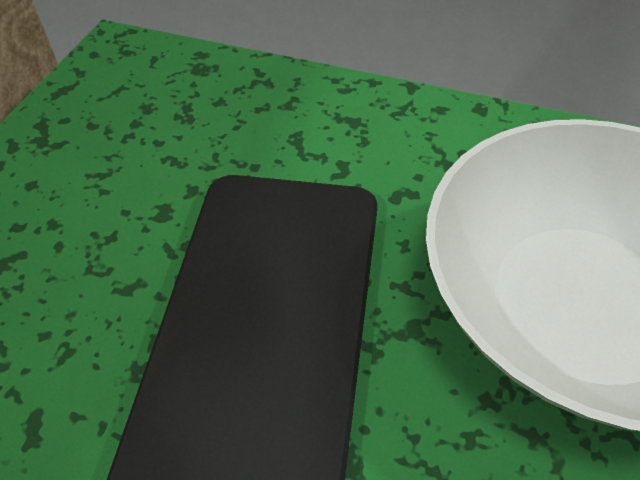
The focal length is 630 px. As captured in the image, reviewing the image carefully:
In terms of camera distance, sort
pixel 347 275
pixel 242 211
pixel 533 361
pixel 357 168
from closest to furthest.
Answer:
pixel 533 361 < pixel 347 275 < pixel 242 211 < pixel 357 168

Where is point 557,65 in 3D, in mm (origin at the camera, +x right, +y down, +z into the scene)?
(626, -460, 1657)

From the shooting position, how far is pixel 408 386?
223 mm

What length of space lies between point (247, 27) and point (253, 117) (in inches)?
62.15

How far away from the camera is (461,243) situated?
0.787 feet

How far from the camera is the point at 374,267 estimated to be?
256 mm

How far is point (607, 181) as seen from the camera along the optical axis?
25.8 cm

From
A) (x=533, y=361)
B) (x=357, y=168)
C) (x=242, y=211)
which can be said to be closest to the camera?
(x=533, y=361)

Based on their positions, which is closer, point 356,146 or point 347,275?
point 347,275

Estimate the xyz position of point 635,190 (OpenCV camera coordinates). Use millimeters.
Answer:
(128, -20, 256)

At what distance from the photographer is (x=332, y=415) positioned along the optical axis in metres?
0.209

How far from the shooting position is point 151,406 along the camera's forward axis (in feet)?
0.694

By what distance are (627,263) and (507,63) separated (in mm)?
1540

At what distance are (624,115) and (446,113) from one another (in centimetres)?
141.5

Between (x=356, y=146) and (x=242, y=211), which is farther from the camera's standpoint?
(x=356, y=146)

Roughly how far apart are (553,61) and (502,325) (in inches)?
63.76

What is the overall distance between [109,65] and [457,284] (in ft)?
0.753

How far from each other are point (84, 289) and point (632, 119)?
5.121 ft

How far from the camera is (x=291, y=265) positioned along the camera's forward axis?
0.247 meters

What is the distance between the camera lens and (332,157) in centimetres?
29.5

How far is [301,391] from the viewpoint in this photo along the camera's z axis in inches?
8.43

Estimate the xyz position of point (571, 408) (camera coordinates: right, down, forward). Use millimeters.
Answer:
(72, 48, 179)
